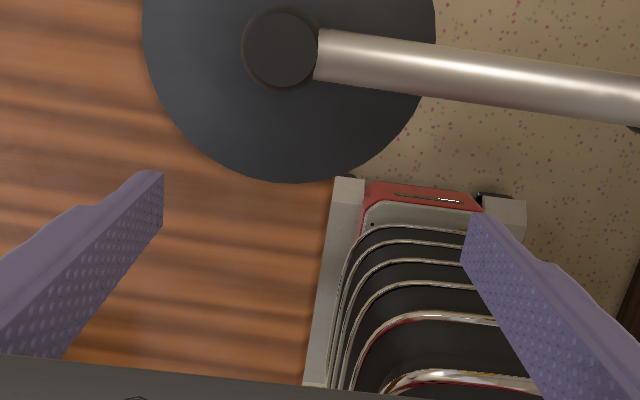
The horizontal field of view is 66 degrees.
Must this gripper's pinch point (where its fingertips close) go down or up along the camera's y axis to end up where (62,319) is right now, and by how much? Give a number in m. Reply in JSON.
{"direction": "down", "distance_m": 0.022}

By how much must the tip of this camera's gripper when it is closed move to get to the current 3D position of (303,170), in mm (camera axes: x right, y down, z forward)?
(-13, -33, 217)

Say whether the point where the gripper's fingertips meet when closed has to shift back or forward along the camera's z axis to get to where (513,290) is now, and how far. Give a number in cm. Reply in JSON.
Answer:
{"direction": "back", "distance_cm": 4.7}

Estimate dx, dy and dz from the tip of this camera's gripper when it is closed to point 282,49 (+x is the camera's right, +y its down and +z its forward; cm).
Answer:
(-2.2, -10.1, 9.6)

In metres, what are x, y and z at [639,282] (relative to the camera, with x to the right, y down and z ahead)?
(0.885, 0.228, 1.354)

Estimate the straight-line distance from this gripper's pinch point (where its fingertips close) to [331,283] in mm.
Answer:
1021

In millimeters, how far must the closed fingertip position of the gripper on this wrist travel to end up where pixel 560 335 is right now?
105

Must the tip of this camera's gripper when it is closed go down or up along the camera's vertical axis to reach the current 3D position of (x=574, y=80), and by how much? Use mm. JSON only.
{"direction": "up", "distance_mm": 85}

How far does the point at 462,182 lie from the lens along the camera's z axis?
1.285 m

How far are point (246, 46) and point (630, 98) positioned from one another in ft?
0.819

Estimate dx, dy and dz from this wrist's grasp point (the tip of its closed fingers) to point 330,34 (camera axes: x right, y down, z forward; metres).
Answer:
(0.008, -0.113, 0.101)

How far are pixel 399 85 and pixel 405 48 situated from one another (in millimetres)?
23

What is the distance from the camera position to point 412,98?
1.334 feet

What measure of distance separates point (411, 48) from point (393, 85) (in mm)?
25

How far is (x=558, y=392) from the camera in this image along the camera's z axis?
0.424 feet

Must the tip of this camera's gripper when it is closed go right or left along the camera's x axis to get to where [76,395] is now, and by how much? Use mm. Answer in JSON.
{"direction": "left", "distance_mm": 33}

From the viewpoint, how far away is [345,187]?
45.35 inches

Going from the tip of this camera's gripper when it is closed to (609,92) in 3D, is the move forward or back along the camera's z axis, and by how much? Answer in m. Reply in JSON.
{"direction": "forward", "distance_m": 0.108}

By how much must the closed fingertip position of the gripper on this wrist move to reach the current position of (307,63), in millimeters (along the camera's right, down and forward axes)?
(-7, -94, 99)

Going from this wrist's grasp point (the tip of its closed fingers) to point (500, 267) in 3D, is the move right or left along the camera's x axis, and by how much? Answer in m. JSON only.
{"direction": "right", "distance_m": 0.065}
